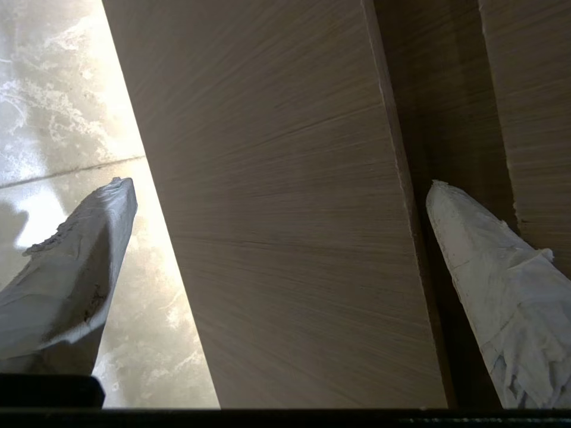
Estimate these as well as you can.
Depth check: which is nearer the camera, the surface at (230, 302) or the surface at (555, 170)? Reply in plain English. Between the surface at (555, 170) and the surface at (230, 302), the nearer to the camera turns out to be the surface at (555, 170).
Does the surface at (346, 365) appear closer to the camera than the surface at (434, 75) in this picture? no
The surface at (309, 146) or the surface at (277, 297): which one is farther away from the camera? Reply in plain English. Of the surface at (309, 146) and the surface at (277, 297), the more distant from the viewpoint is the surface at (277, 297).
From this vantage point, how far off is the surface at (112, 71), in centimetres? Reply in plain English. The surface at (112, 71) lies at roughly 50.9 centimetres from the camera.
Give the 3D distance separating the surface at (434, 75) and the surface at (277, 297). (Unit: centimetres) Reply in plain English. The surface at (277, 297) lies at a distance from the surface at (434, 75) of about 14.2 centimetres.
